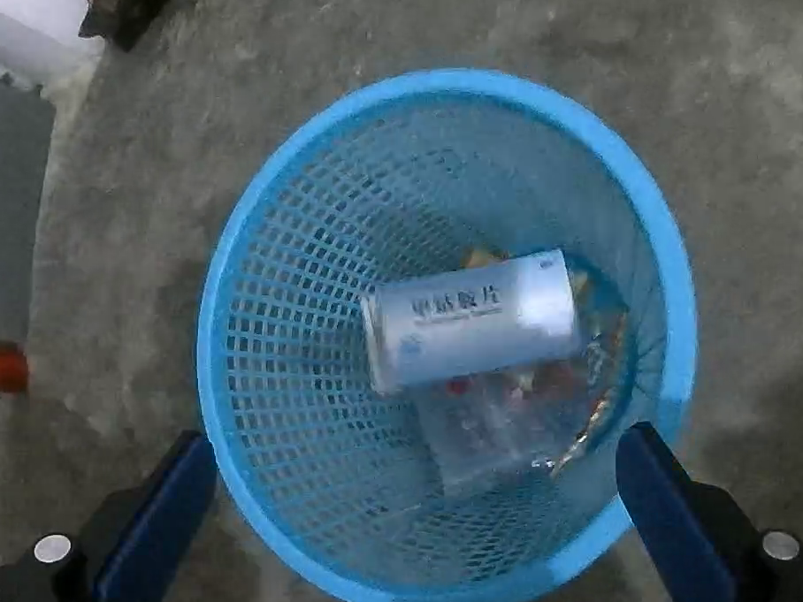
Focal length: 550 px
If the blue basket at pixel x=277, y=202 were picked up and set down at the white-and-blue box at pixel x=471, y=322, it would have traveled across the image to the right.
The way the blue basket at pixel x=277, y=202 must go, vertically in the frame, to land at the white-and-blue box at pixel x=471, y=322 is down.
